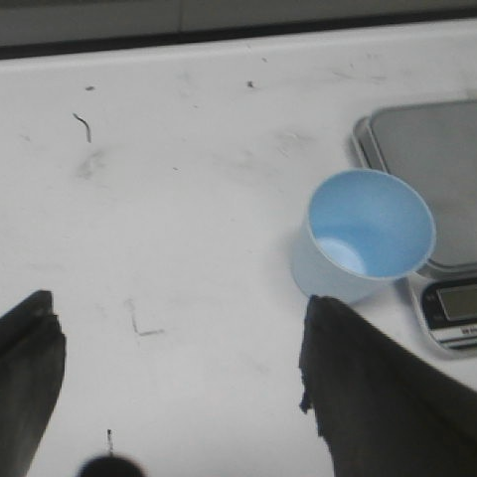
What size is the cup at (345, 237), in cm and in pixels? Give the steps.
True size ≈ 9.4 cm
Endpoints: (292, 266), (421, 198)
Apparent size = √((421 - 292)² + (266 - 198)²) = 146 px
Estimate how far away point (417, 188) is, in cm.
36.0
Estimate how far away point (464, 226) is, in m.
0.35
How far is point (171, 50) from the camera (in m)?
0.47
